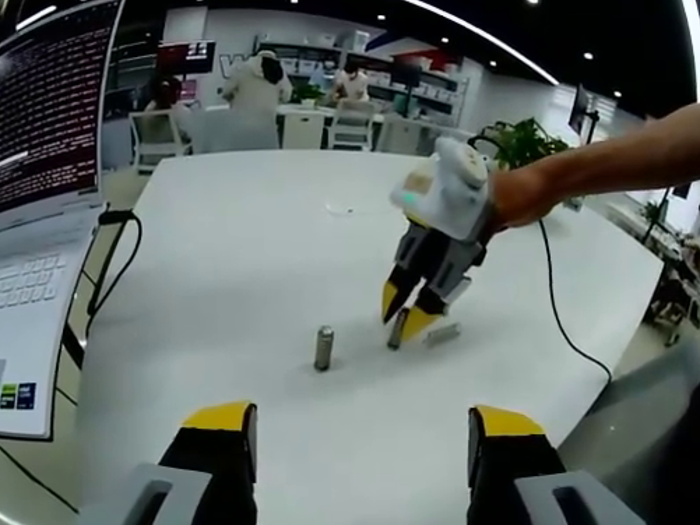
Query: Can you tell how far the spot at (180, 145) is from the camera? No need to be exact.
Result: Its depth is about 1.88 m.
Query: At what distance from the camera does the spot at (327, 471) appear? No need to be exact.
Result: Maybe 0.21 m.
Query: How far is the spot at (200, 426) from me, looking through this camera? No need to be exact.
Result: Its depth is about 0.08 m.
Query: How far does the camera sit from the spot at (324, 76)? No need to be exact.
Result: It's roughly 4.27 m from the lens.
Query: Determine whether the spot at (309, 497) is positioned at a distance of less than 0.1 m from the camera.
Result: no
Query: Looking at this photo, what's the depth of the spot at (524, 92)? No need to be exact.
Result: Looks like 5.01 m.
